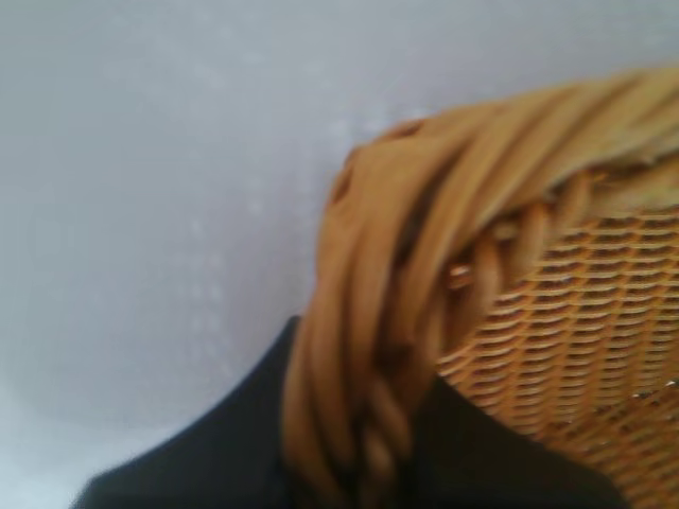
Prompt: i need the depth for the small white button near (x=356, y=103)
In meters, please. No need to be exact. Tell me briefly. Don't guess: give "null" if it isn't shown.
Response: null

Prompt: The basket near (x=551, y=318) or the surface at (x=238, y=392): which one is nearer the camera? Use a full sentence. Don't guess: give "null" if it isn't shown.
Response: Looking at the basket near (x=551, y=318) and the surface at (x=238, y=392), what sits nearer the lens is the surface at (x=238, y=392).

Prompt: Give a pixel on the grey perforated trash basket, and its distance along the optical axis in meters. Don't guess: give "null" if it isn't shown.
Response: null

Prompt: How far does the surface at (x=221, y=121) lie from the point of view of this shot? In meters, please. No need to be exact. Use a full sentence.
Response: From the viewpoint of this photo, the surface at (x=221, y=121) is 0.15 metres away.

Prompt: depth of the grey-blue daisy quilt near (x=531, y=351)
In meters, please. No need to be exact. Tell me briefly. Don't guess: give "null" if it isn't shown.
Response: null

